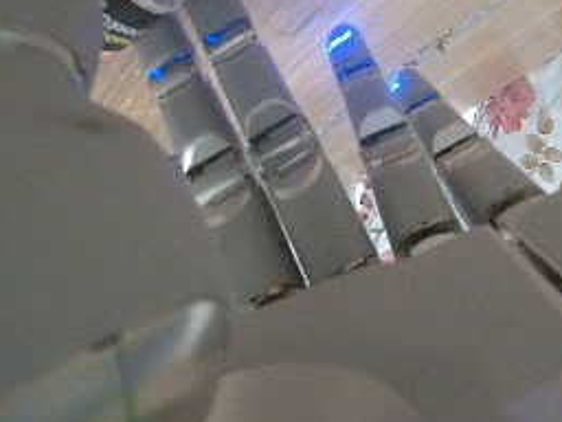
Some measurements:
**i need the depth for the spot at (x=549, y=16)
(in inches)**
13.7

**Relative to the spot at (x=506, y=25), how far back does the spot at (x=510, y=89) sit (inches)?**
7.7

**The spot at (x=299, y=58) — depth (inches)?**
9.7

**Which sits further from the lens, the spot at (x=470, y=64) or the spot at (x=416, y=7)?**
spot at (x=470, y=64)

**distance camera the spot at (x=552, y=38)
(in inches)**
16.2

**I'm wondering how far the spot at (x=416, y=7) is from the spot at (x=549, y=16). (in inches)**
7.0

